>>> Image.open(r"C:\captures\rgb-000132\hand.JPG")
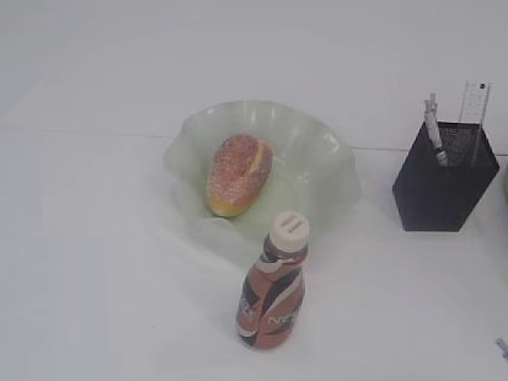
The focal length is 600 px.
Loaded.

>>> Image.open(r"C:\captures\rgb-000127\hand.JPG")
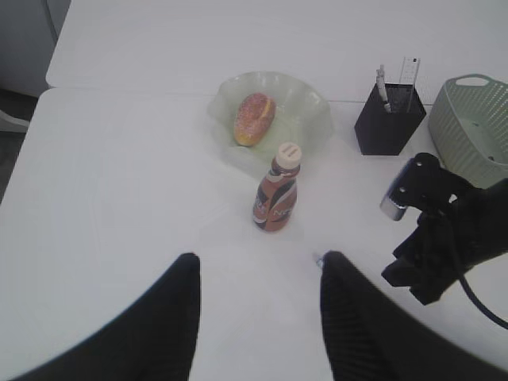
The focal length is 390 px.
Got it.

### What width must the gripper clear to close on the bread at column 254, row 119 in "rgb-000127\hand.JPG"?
approximately 5.8 centimeters

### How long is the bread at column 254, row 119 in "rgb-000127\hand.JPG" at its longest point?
approximately 9.8 centimeters

